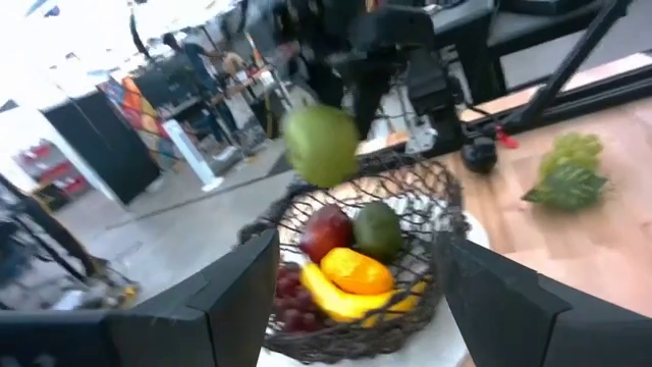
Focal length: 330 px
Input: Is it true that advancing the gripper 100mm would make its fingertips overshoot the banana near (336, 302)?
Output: no
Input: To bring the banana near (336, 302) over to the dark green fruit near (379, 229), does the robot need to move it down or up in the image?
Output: up
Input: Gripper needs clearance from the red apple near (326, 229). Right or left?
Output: right
